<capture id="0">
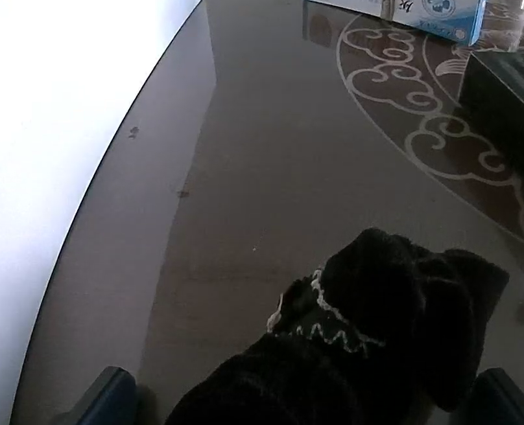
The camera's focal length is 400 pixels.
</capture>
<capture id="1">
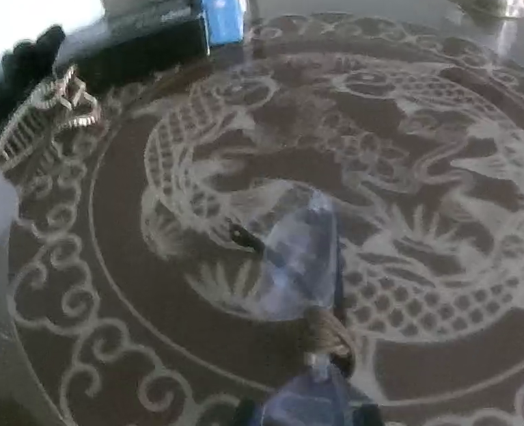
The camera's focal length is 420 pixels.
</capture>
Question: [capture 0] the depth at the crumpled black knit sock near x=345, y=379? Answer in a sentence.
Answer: The crumpled black knit sock near x=345, y=379 is at a depth of 80 millimetres.

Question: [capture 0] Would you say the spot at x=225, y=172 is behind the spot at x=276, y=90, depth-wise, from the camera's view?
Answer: No

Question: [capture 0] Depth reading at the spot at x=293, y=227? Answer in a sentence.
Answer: The range from the camera to the spot at x=293, y=227 is 147 millimetres.

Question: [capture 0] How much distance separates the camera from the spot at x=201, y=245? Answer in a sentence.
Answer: The spot at x=201, y=245 appears at a camera distance of 146 millimetres.

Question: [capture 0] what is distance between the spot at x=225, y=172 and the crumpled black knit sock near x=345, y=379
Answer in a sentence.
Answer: distance from the spot at x=225, y=172 to the crumpled black knit sock near x=345, y=379 is roughly 109 millimetres

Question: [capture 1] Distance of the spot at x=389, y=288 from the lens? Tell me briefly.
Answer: The depth of the spot at x=389, y=288 is 147 millimetres.

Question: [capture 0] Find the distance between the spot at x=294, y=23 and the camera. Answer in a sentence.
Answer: The z-distance from the camera to the spot at x=294, y=23 is 265 millimetres.

